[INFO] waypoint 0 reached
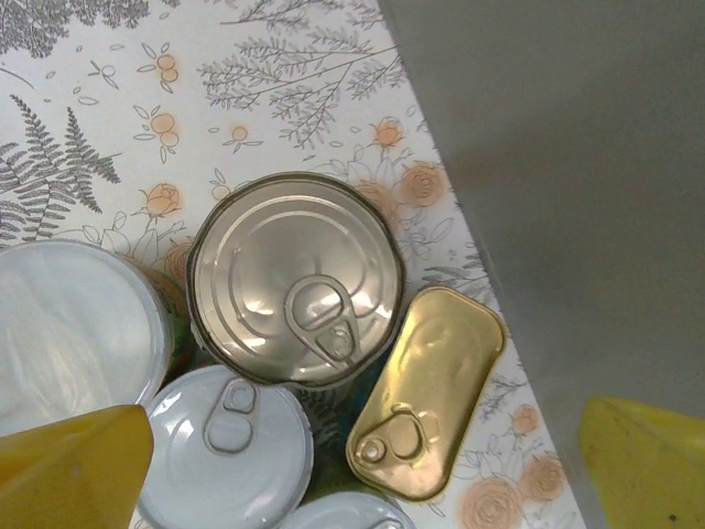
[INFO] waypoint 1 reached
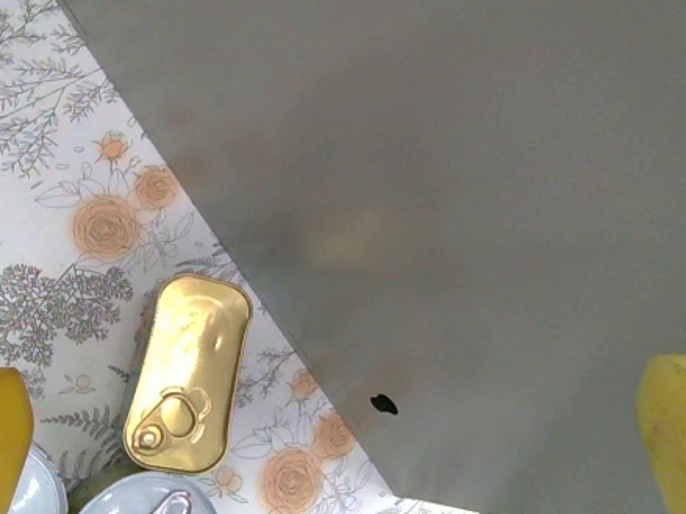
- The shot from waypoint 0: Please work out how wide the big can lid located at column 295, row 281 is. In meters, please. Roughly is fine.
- about 0.07 m
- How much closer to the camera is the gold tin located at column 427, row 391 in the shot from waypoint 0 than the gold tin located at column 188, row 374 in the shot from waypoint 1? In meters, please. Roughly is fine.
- 0.12 m
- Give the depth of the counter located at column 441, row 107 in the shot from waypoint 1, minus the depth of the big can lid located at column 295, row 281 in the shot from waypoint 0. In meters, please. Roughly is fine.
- 0.06 m
